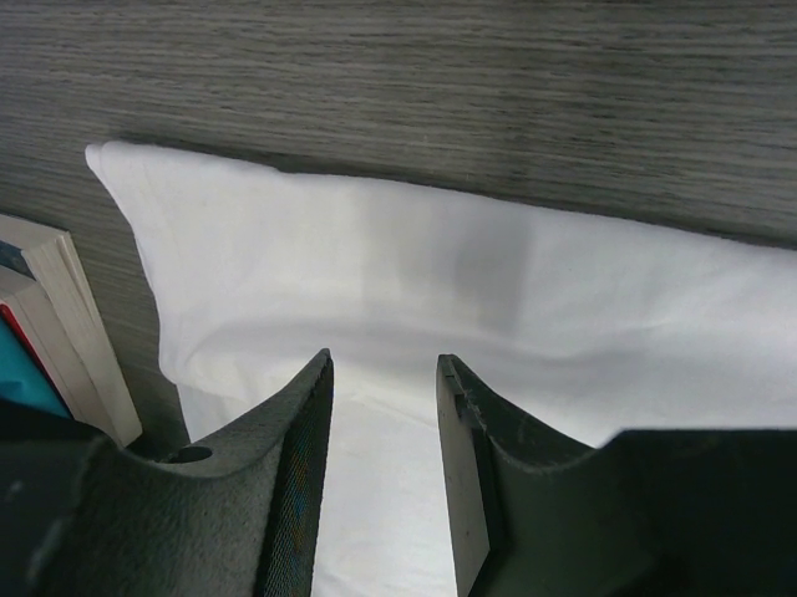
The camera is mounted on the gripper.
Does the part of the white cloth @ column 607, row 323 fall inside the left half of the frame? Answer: no
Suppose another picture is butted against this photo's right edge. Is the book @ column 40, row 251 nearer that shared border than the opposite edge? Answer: no
